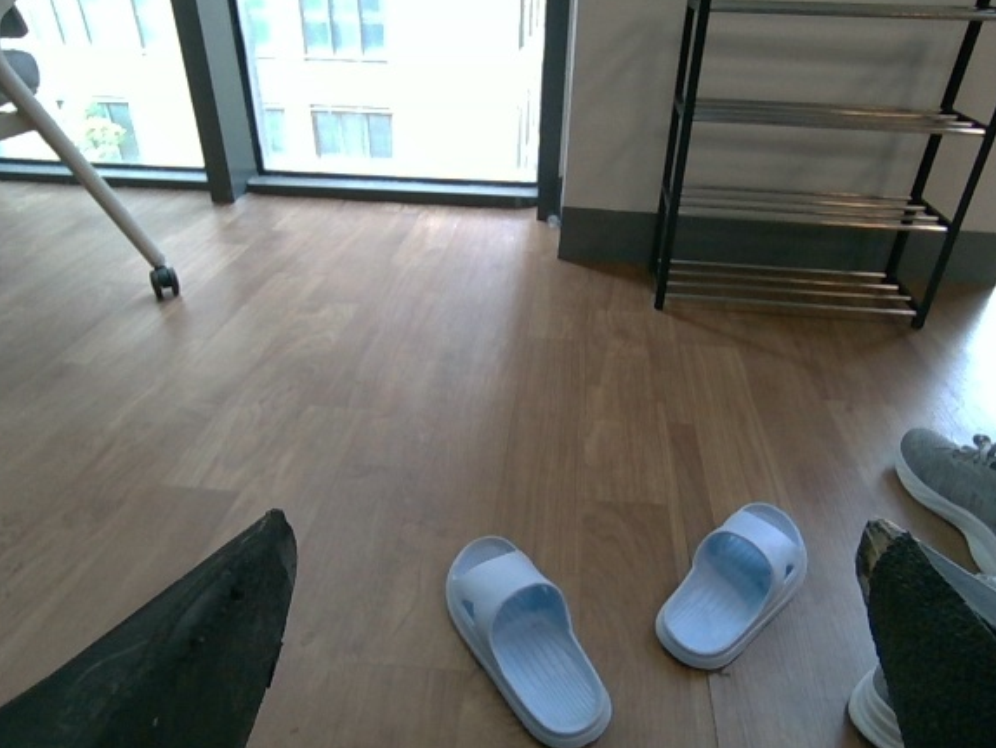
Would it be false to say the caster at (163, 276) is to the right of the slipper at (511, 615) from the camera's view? Yes
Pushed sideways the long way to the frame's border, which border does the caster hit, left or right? Right
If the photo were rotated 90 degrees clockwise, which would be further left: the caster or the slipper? The slipper
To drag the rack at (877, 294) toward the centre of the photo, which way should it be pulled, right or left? Left
